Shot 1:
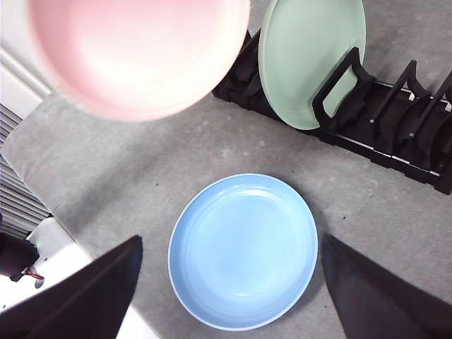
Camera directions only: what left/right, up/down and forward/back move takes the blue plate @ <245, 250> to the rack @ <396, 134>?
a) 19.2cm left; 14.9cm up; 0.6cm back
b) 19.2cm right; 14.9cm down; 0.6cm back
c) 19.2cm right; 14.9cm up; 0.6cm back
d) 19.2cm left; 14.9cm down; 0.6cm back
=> c
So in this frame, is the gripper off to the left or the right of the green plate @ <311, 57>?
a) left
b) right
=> a
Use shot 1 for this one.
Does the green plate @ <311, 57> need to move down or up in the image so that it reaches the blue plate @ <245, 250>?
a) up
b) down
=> b
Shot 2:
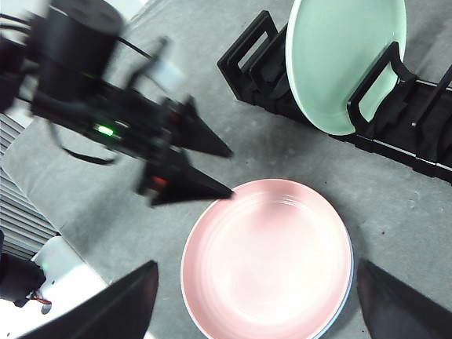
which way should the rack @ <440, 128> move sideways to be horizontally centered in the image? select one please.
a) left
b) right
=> a
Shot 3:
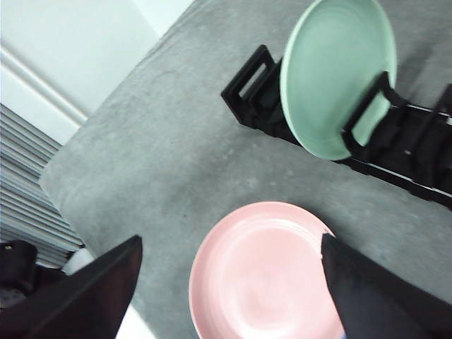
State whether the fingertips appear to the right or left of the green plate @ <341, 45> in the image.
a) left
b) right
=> a
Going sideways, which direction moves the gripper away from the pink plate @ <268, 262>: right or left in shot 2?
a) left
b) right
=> a
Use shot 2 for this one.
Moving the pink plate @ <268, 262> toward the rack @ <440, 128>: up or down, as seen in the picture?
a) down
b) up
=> b
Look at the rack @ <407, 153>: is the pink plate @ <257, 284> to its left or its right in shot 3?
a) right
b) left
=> b
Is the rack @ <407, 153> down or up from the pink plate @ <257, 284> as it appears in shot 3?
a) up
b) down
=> a
